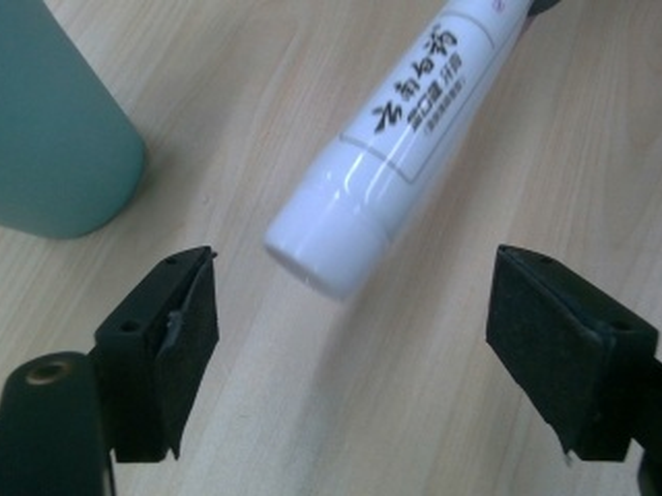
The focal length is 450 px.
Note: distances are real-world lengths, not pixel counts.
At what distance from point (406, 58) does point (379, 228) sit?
0.146ft

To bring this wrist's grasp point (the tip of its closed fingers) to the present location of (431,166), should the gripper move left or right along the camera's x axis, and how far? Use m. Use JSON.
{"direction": "right", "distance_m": 0.021}

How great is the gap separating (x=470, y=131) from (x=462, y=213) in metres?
0.038

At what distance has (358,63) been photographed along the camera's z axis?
0.692ft

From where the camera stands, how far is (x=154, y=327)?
0.071 m

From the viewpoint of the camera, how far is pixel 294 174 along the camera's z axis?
0.648 ft

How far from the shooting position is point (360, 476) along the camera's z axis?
164 millimetres

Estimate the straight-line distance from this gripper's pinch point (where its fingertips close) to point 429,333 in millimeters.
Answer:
73

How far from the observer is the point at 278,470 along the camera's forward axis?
0.166m

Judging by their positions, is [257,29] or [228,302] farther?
[257,29]

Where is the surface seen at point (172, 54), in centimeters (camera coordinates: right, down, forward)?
(-8.0, -9.7, 22.1)

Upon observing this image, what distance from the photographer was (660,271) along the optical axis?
0.173 metres

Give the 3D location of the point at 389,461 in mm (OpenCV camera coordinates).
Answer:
(21, 78, 164)

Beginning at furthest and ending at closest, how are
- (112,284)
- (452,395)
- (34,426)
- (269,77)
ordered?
(269,77) > (112,284) > (452,395) > (34,426)

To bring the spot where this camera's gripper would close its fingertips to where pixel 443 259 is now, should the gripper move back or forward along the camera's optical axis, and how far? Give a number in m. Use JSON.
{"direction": "forward", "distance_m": 0.068}

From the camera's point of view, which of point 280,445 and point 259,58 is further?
point 259,58

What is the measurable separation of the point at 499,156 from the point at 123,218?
16.7 centimetres

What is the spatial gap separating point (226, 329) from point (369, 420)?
0.066 metres

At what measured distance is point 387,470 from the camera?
163 mm

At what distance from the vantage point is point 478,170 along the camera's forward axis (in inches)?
7.50

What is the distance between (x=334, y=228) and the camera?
0.108 meters

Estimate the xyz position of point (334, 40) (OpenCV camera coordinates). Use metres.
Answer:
(0.001, -0.100, 0.216)

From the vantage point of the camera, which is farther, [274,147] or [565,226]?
[274,147]

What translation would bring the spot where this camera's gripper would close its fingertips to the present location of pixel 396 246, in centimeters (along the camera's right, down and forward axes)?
(2.2, -0.8, 7.1)

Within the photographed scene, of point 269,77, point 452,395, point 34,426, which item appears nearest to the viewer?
point 34,426

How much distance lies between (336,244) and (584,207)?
0.125 meters

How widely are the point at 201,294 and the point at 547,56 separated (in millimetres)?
192
